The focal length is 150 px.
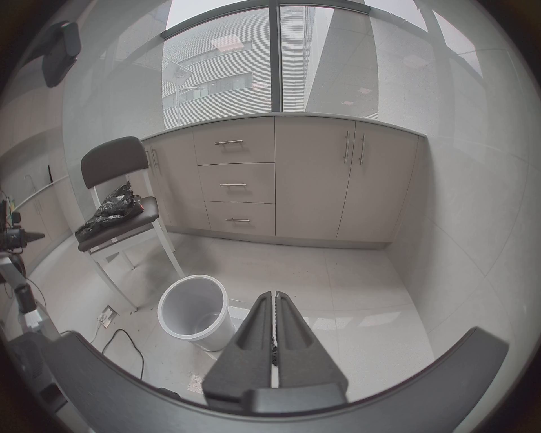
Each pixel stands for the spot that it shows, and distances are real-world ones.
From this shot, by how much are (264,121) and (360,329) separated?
102.9 centimetres

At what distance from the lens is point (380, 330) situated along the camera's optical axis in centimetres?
44.2

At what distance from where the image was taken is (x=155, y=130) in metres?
1.086

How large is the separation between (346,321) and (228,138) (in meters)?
1.028

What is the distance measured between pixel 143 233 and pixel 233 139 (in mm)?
587

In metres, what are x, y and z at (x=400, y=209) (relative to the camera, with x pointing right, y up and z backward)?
(0.761, 0.043, -0.678)

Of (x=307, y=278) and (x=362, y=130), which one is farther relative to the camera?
(x=307, y=278)

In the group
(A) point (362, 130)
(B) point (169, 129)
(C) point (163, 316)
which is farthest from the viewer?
(B) point (169, 129)

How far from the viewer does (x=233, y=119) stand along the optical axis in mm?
619

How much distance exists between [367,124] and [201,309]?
43.44 inches

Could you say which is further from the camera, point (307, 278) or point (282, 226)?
point (282, 226)

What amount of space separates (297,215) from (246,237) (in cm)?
41.5

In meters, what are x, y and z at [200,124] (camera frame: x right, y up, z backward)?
(-0.366, 0.483, -0.642)

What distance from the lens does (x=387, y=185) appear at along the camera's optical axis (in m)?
0.638

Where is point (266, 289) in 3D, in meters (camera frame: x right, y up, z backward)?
(-0.019, -0.377, -0.707)

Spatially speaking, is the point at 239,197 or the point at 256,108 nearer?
the point at 239,197

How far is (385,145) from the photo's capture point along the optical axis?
0.549m

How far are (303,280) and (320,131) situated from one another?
751mm

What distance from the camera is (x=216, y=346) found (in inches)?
15.33

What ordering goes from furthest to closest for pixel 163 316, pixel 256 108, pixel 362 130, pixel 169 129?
pixel 256 108 > pixel 169 129 > pixel 362 130 > pixel 163 316

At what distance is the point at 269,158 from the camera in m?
0.689

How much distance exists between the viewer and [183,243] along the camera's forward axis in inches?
40.15

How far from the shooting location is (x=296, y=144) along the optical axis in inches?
25.01
